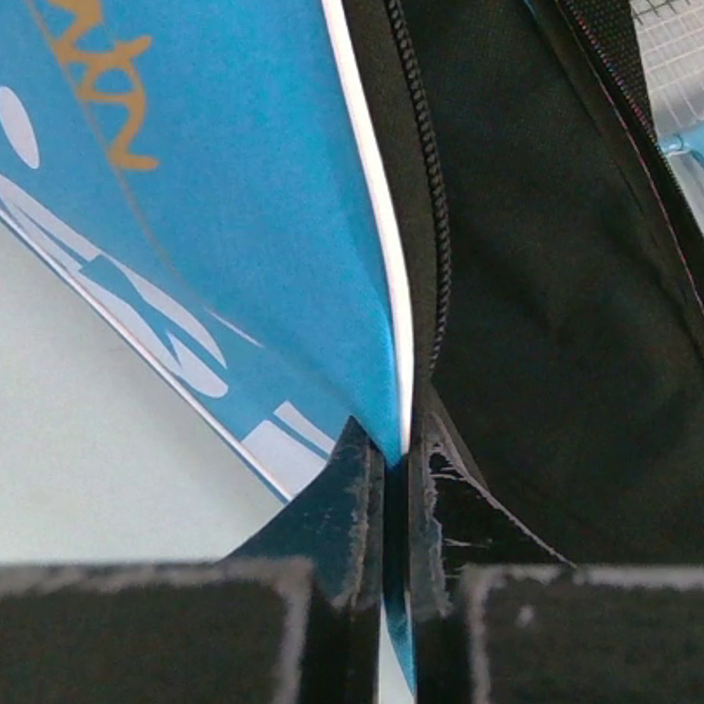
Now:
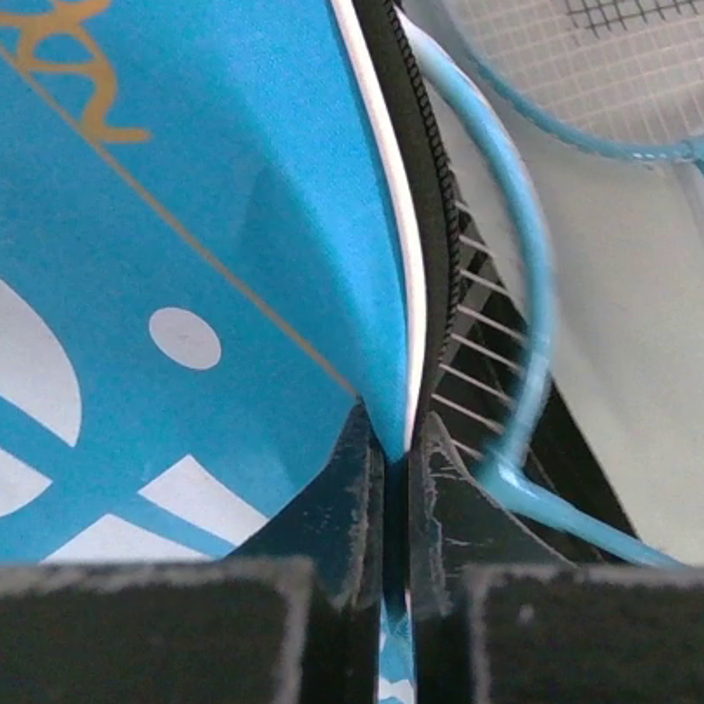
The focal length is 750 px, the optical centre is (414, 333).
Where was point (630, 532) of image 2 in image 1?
hidden
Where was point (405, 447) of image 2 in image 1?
on the gripper
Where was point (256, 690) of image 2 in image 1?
on the gripper
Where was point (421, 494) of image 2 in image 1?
on the gripper
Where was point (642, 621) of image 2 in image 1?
on the gripper
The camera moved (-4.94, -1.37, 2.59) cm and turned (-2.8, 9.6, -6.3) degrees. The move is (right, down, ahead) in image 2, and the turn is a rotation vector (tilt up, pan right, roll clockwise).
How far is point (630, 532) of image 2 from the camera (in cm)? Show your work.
In image 1: hidden, so can't triangulate
Depth by eye ≈ 32.7 cm
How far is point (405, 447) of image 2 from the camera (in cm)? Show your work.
In image 1: it moves with the camera, so can't triangulate
Depth by eye ≈ 11.6 cm
